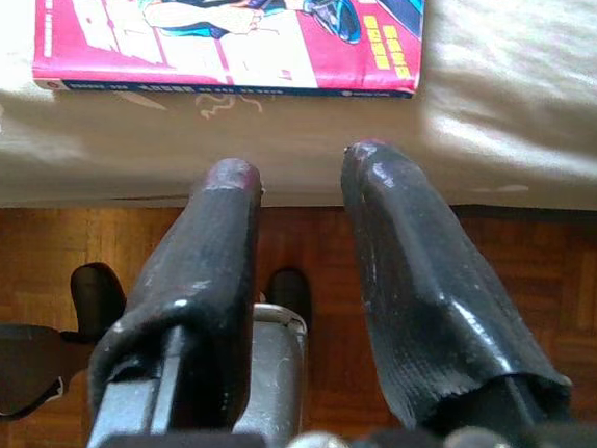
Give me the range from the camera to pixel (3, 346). 15.1 inches
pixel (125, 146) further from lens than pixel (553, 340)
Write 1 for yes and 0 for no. 0
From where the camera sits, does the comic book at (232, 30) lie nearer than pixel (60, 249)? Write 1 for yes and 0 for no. 1
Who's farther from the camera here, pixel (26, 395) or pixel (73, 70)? Pixel (26, 395)
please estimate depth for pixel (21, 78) 9.5 inches
